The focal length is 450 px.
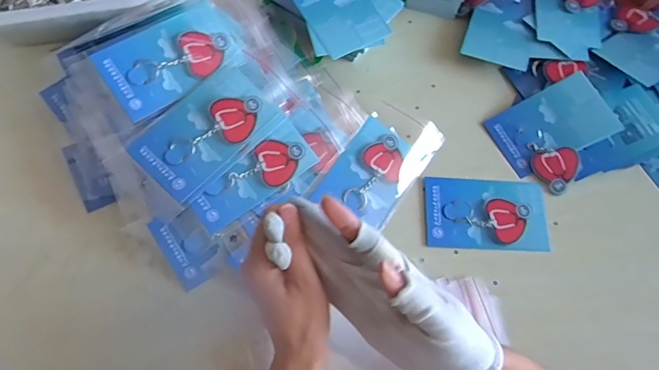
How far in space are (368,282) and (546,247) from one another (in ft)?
0.910

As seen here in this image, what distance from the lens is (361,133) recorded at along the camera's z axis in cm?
50.7

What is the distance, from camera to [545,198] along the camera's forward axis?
0.513 metres

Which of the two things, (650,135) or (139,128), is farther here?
(650,135)

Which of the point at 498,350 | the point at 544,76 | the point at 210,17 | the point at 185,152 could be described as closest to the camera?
the point at 498,350

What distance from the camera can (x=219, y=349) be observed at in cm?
44.0

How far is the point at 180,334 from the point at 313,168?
0.212m

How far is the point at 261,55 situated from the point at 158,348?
32.0 centimetres

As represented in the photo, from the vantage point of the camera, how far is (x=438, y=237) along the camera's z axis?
48.9 centimetres

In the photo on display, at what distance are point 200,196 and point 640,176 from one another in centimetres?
49.9

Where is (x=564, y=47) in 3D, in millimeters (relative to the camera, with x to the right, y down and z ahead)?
(291, -170, 562)

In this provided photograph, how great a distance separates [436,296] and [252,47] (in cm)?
33.7

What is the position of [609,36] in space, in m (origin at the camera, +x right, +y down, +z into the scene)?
(0.355, -0.189, 0.574)

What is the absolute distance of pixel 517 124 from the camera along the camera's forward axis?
0.537 m

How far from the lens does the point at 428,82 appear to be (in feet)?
1.848

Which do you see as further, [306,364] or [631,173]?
[631,173]

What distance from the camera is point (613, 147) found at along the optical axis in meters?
0.532

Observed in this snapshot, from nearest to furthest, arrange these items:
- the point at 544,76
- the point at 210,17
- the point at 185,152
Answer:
the point at 185,152
the point at 210,17
the point at 544,76

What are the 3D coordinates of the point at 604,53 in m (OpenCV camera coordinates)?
(0.339, -0.163, 0.560)

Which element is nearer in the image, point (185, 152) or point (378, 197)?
point (185, 152)

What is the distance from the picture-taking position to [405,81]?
564mm

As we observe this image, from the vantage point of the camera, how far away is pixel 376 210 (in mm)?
487

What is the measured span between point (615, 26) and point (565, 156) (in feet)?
0.678
